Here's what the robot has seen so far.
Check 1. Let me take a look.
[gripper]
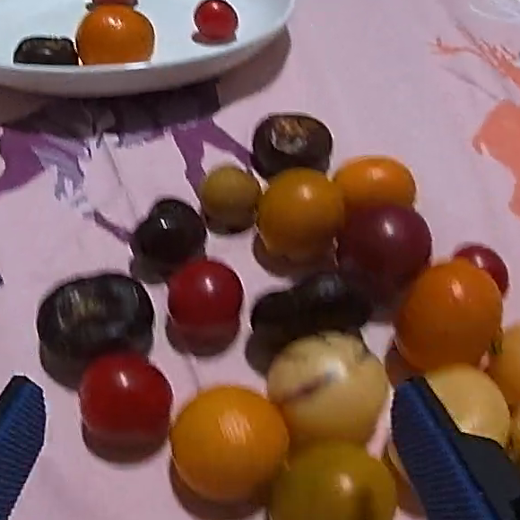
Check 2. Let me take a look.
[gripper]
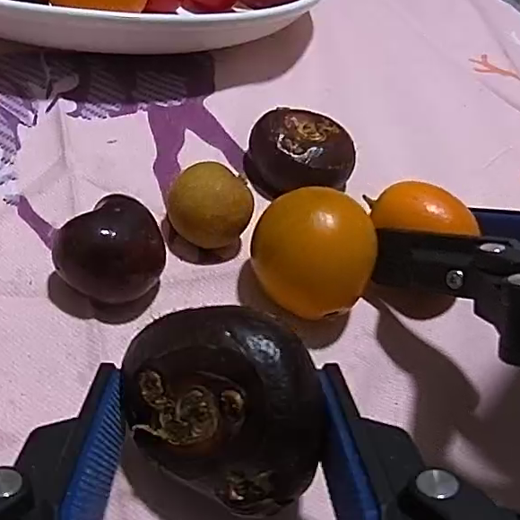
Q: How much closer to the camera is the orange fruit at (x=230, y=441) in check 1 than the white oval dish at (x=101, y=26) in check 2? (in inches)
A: 1.9 inches
